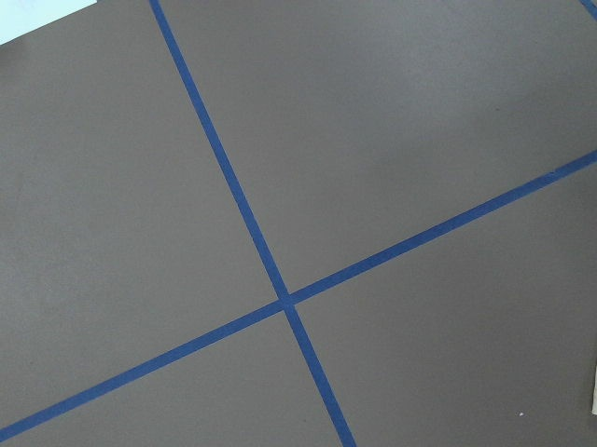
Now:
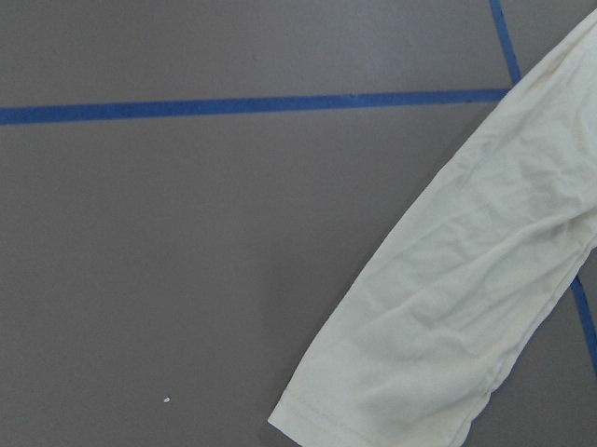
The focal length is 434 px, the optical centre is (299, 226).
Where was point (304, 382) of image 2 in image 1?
out of view
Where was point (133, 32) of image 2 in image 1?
[398, 190]
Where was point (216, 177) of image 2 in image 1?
[488, 263]
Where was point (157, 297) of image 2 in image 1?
[486, 352]
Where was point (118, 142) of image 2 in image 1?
[421, 263]
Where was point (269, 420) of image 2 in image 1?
[592, 413]
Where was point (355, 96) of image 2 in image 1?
[554, 171]
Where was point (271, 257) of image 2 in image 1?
[546, 304]
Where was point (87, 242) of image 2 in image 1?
[431, 330]
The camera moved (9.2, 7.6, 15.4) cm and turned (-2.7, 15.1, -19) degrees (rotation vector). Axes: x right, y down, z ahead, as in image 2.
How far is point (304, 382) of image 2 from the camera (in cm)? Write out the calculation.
Same point in image 1: out of view, so can't triangulate
Estimated depth ≈ 23.0 cm
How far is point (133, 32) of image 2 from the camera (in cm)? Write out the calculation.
Same point in image 1: (398, 190)
Lens distortion: small
Corrected for the turn = (398, 190) rotated by (2.7, -15.1, 19) degrees = (294, 186)
Shift in x = 294 - 133 = 161 px
Pixels from centre = 294 - 299 = -5 px
Depth = (focal length * move right - pixels from centre * move ahead) / shift = (434 * 9.2 - (-5) * 15.4) / 161 = (3992.8 - (-77)) / 161 = 4069.8 / 161 = 25.3 cm
